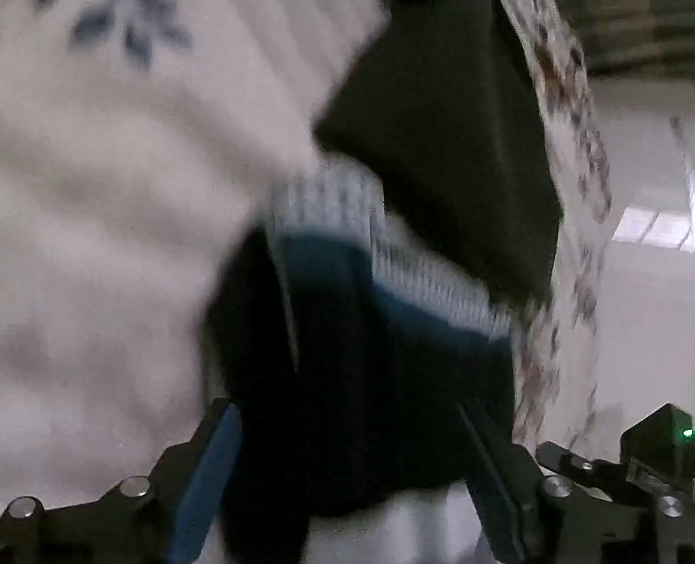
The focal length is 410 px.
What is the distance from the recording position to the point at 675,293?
0.838 metres

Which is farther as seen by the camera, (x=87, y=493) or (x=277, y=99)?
(x=277, y=99)

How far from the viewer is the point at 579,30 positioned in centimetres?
111.3

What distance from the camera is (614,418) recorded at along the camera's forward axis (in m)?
0.770

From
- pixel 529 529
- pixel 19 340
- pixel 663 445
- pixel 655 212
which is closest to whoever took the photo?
pixel 529 529

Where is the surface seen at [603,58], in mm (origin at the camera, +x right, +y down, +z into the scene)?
(980, -858, 1159)

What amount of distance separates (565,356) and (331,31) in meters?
0.575

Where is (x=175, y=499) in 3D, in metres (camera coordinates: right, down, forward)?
(-0.034, 0.043, 0.067)

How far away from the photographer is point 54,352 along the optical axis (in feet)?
0.345

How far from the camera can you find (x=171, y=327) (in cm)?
14.0

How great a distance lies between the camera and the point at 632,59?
1.091m

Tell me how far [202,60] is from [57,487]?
0.180 metres

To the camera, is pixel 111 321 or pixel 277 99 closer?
pixel 111 321

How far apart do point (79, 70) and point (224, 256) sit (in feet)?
0.319

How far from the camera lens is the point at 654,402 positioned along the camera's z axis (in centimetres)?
77.4

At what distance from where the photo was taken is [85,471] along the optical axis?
10.7 cm

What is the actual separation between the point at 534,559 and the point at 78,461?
13.5 centimetres

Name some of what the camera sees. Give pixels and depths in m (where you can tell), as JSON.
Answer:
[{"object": "green light", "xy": [688, 434]}, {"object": "folded black garment", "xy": [447, 123]}, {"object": "white floral blanket", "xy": [25, 215], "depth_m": 0.101}]
